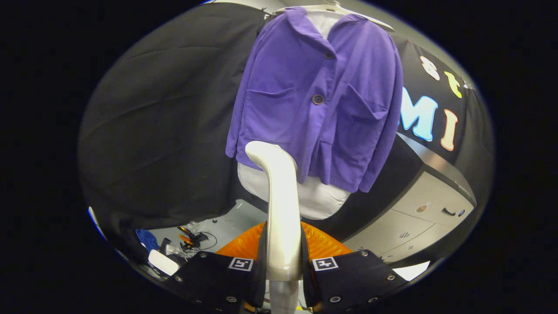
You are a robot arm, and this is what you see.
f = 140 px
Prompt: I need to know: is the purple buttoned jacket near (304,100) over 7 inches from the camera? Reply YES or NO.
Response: YES.

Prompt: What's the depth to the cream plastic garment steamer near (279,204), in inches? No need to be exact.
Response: About 5 inches.

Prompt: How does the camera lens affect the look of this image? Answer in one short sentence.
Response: The wide fisheye-style lens curves the scene and leaves the corners black.

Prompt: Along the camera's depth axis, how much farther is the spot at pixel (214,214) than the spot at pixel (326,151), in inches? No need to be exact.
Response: About 35 inches.

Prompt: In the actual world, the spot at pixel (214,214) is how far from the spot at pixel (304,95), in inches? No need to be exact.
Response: About 53 inches.

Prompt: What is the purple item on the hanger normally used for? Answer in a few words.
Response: Wearing as clothing

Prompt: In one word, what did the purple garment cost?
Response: Unknown

